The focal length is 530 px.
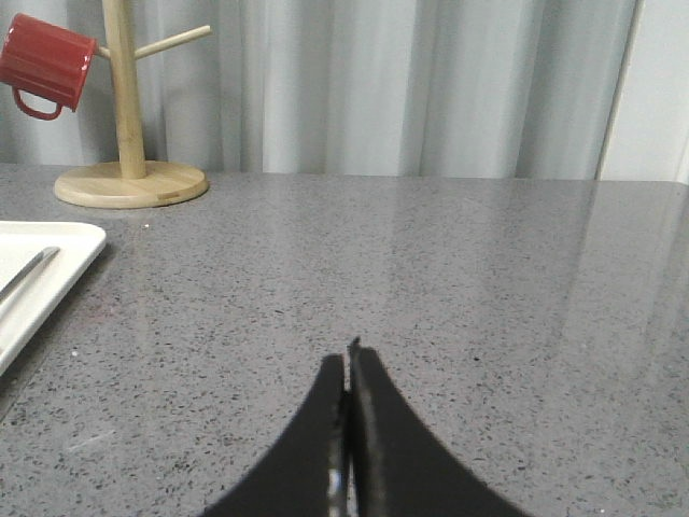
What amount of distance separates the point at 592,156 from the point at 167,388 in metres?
0.62

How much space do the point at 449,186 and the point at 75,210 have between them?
16.21 inches

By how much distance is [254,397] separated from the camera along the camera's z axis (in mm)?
263

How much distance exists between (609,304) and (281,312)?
234 mm

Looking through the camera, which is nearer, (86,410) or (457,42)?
(86,410)

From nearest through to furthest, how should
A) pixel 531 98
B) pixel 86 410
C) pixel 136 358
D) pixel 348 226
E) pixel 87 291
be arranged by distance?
pixel 86 410 < pixel 136 358 < pixel 87 291 < pixel 348 226 < pixel 531 98

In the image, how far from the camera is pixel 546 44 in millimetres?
644

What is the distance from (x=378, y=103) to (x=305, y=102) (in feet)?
0.29

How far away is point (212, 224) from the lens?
482mm

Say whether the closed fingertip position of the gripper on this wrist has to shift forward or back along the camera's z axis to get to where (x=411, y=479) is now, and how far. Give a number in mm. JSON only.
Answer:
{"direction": "back", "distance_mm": 48}

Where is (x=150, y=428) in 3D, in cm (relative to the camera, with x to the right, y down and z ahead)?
(-8.6, 8.2, 24.0)

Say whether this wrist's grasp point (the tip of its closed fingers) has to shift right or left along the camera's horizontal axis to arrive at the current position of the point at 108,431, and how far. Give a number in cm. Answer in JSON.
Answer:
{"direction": "left", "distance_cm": 10.6}

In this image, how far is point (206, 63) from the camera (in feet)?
1.99

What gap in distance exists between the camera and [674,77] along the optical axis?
65.4cm

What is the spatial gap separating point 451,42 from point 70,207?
456 mm

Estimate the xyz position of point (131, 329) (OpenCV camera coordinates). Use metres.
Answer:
(-0.124, 0.049, 0.315)

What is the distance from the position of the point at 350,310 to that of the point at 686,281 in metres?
0.28

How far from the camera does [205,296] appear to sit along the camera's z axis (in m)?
0.35

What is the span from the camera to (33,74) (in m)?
0.46

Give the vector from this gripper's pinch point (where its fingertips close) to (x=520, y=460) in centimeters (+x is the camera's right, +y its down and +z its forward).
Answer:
(7.6, 6.2, 11.9)

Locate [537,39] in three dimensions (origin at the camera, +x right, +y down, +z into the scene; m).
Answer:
(0.233, -0.245, 0.634)

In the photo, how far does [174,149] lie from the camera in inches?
25.20

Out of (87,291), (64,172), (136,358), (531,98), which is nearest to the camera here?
(136,358)

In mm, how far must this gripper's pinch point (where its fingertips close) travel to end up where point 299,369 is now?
175

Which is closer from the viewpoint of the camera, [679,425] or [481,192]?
[679,425]

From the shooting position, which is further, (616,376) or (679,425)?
(616,376)

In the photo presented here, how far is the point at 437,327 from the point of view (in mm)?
335
